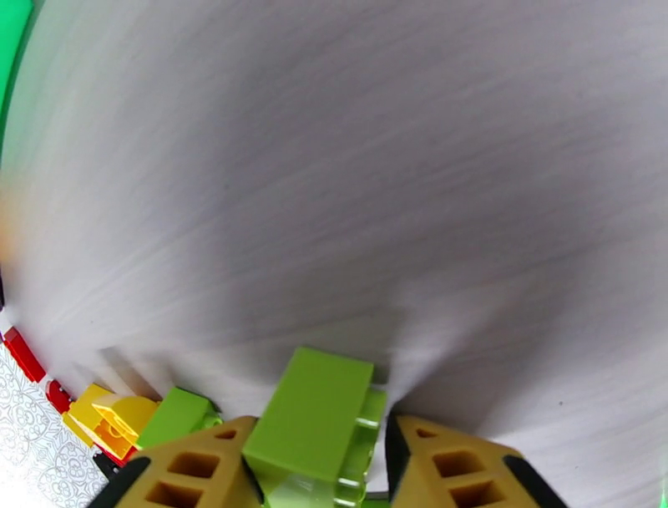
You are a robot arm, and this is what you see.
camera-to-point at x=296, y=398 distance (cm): 7.2
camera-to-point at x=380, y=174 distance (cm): 5.5
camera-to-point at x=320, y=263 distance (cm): 6.8
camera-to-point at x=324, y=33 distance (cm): 4.5
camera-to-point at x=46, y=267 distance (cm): 12.0
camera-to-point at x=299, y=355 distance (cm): 8.1
